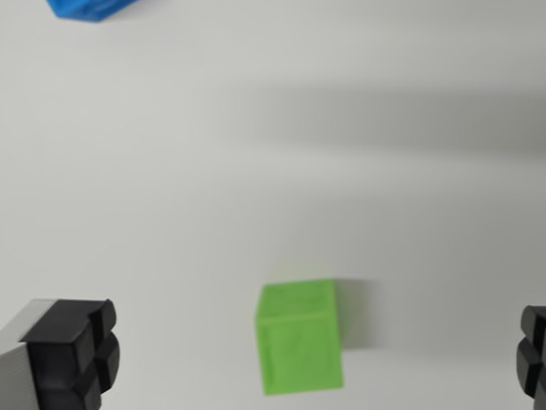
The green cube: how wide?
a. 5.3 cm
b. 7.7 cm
a.
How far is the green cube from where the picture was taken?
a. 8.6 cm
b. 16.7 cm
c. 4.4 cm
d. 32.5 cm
d.
